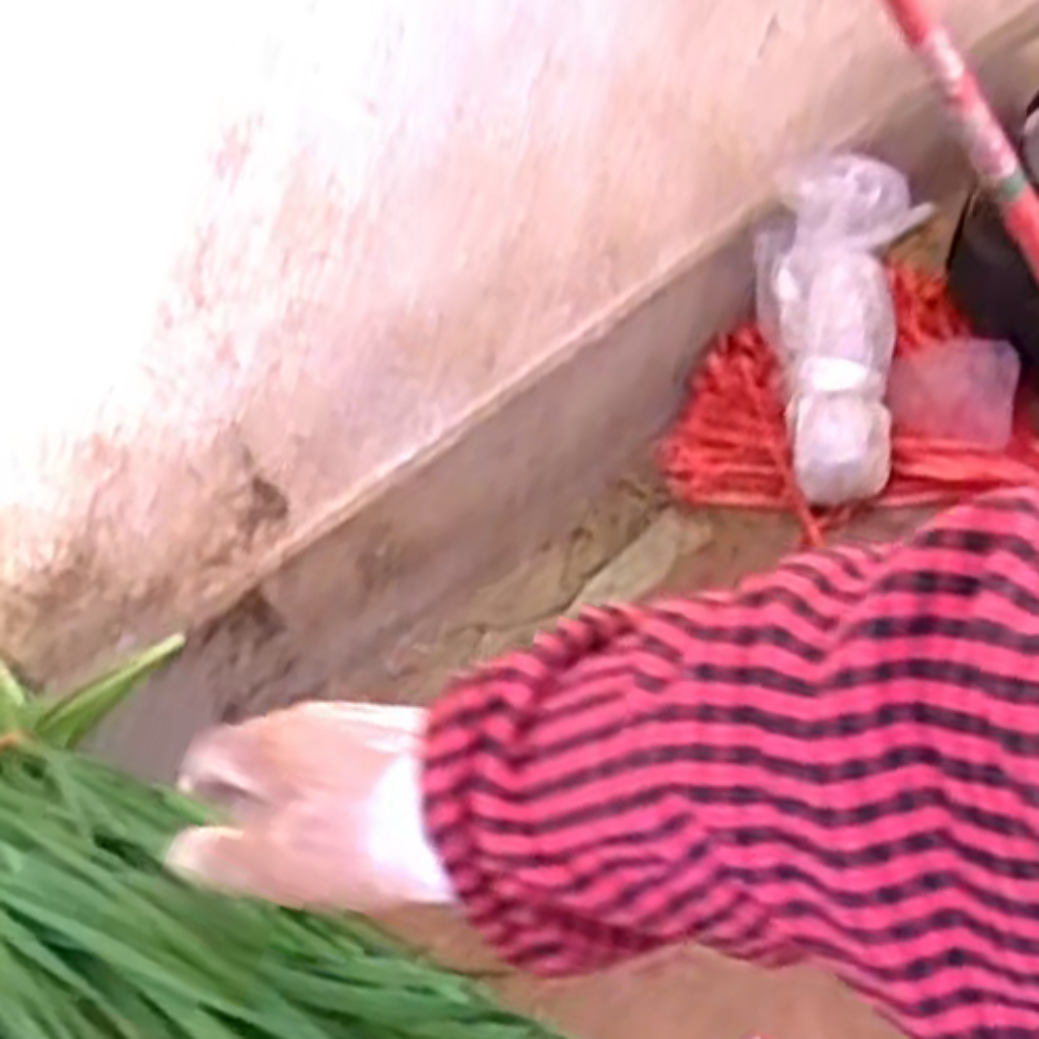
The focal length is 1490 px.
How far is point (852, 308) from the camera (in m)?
1.172
